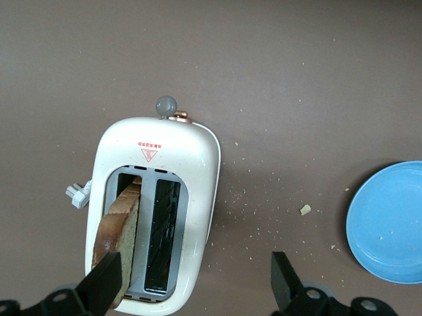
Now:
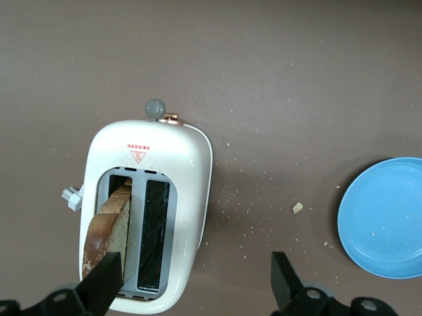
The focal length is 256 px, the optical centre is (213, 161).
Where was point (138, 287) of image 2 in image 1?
[145, 288]
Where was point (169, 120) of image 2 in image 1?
[178, 117]
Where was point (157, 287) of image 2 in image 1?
[164, 289]
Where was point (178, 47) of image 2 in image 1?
[188, 44]
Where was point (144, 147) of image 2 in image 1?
[155, 146]
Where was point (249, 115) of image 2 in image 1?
[259, 115]
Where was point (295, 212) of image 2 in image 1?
[303, 214]
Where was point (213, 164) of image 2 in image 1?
[221, 164]
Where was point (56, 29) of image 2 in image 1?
[63, 23]
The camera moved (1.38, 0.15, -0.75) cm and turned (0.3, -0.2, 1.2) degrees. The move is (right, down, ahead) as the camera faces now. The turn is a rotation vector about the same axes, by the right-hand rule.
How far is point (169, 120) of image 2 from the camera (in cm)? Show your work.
Same point in image 1: (178, 117)
Lens distortion: small
Without the rotation = (178, 117) rotated by (-0.3, 0.2, -1.2) degrees = (178, 119)
Parallax in x = 178 - 169 = 9 px, too small to triangulate
Depth by eye ~ 37.8 cm
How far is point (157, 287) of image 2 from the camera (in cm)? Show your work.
Same point in image 1: (164, 289)
Lens distortion: small
Without the rotation = (164, 289) rotated by (-0.3, 0.2, -1.2) degrees = (168, 292)
Parallax in x = 168 - 157 = 11 px
Pixels from centre = 168 - 213 = -45 px
Depth = (focal length * move right - pixels from centre * move ahead) / parallax = (256 * 1.38 - (-45) * (-0.75)) / 11 = (353.28 - 33.75) / 11 = 319.53 / 11 = 29.0 cm
